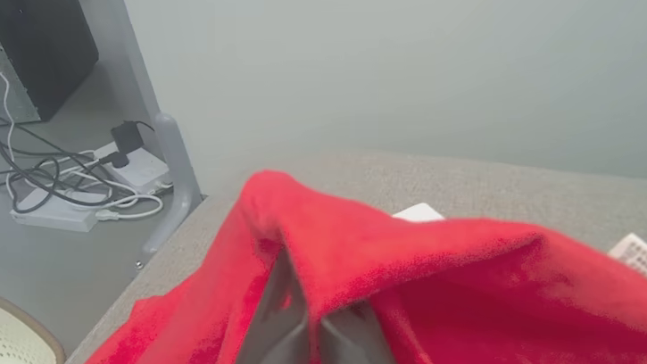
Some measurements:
Question: Need depth of the dark computer tower near (x=17, y=16) from the camera.
Answer: about 1268 mm

Question: Depth of the surface at (x=563, y=192) from the viewer?
Answer: about 294 mm

Question: Does the gap between the lens and the surface at (x=326, y=19) exceed 1000 mm? Reply YES or NO.
Answer: NO

Question: Is the surface at (x=564, y=217) in excess of 450 mm from the lens? Reply YES or NO.
Answer: NO

Question: Could you check which is nearer to the camera, the surface at (x=252, y=139) or the surface at (x=197, y=225)?
Answer: the surface at (x=197, y=225)

Question: What distance separates the surface at (x=72, y=186) from the camera?
Answer: about 1011 mm

Question: Has the surface at (x=5, y=217) got more than 1800 mm of space between it and the camera? Reply YES or NO.
Answer: NO

